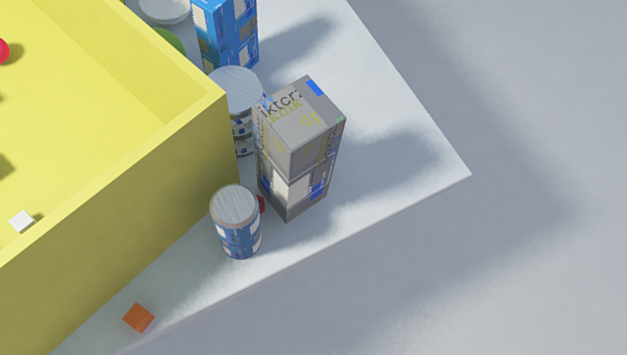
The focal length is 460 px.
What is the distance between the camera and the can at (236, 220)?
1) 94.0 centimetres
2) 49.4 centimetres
2
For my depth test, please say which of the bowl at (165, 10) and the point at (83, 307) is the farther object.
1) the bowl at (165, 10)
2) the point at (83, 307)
1
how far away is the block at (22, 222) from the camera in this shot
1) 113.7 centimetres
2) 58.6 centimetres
2
